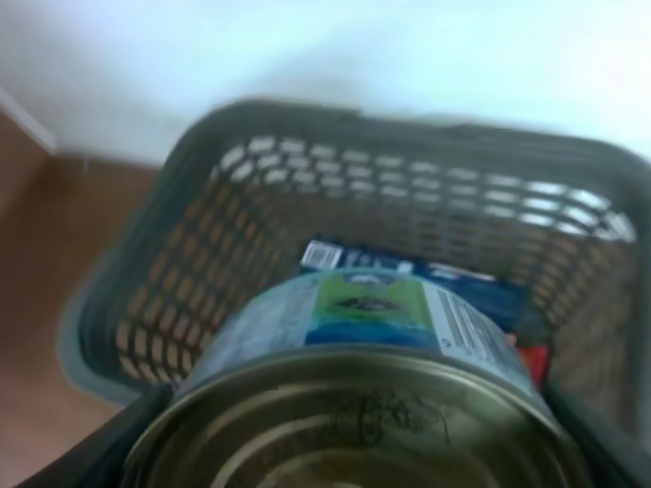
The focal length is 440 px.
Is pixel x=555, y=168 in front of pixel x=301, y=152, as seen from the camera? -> yes
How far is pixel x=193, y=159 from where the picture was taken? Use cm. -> 46.2cm
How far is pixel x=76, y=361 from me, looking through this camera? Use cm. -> 36.0cm
